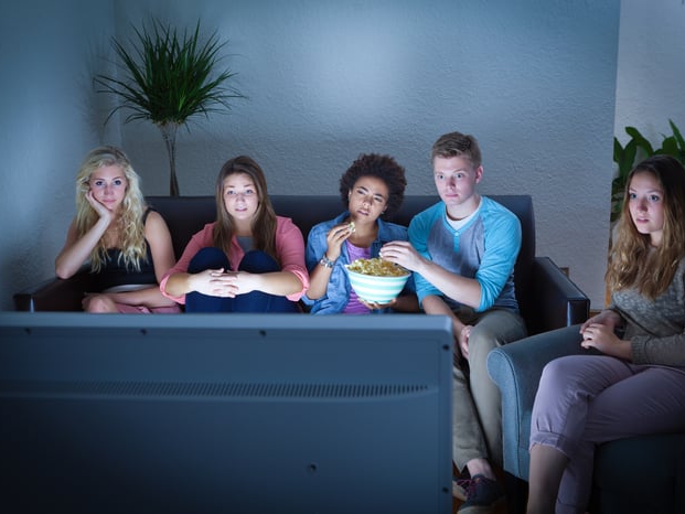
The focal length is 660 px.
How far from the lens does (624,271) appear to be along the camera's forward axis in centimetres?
193

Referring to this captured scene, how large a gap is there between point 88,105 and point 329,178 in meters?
1.30

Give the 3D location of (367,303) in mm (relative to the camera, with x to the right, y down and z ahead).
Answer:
(79, 147, 2073)

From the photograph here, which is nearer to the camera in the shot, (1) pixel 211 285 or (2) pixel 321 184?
(1) pixel 211 285

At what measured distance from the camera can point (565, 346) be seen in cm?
195

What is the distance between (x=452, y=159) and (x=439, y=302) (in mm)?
503

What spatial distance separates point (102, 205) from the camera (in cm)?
251

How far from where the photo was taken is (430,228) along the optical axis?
250 centimetres

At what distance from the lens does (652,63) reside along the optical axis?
17.5 feet

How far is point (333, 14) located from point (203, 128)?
938 mm

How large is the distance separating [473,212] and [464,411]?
2.43 feet

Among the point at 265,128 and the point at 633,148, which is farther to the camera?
the point at 633,148

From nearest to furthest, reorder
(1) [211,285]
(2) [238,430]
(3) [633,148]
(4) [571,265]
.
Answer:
(2) [238,430], (1) [211,285], (4) [571,265], (3) [633,148]

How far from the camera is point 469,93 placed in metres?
3.61

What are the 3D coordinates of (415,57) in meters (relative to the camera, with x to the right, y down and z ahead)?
(0.40, -1.08, 3.60)

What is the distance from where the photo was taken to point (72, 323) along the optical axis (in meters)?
0.65

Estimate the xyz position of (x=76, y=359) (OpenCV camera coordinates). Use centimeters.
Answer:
(-26, 10, 65)

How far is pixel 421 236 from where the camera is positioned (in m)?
2.52

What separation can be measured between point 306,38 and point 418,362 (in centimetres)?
321

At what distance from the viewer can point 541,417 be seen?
5.51 ft

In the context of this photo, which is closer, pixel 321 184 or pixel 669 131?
pixel 321 184

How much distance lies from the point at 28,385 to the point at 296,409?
0.26m

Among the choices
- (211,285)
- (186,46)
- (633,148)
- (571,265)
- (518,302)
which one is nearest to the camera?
(211,285)
